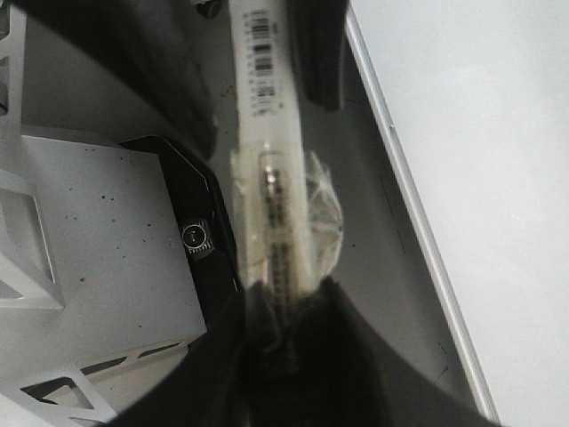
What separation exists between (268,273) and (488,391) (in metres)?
0.357

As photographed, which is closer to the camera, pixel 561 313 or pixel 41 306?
pixel 561 313

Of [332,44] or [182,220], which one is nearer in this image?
[332,44]

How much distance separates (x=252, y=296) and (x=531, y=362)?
12.94 inches

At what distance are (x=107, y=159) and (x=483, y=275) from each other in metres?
0.584

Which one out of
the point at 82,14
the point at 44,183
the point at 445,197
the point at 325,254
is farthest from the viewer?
the point at 44,183

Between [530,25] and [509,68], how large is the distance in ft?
0.099

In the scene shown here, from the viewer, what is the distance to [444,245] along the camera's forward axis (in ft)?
1.287

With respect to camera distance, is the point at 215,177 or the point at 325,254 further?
the point at 215,177

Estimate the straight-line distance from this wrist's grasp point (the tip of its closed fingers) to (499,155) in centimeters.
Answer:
28.5

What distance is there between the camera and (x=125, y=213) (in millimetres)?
714

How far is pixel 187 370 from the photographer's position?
76 mm

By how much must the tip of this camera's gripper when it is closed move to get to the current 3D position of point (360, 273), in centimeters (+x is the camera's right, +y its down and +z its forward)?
(19.3, 14.3, 97.7)

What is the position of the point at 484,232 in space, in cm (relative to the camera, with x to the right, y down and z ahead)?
(16.6, 2.4, 35.9)

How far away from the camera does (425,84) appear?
0.383 meters

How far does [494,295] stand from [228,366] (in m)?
0.340

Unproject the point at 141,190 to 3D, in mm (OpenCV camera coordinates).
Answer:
(-253, -22, 792)

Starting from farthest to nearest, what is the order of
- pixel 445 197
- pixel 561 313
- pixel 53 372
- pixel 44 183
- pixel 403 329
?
pixel 403 329, pixel 44 183, pixel 53 372, pixel 445 197, pixel 561 313

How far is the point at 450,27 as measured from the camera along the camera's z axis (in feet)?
1.165

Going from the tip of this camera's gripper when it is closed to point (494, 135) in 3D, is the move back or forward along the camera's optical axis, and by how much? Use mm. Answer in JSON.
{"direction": "forward", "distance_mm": 224}

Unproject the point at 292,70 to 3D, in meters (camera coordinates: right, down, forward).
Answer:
(0.003, -0.032, 0.107)

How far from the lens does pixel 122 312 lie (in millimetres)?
626

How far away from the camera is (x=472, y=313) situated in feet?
1.244

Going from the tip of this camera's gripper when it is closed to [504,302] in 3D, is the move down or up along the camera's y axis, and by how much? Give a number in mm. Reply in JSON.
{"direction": "down", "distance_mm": 47}

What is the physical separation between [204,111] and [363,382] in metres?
0.069

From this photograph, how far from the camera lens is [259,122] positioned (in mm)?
104

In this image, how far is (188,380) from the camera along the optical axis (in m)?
0.073
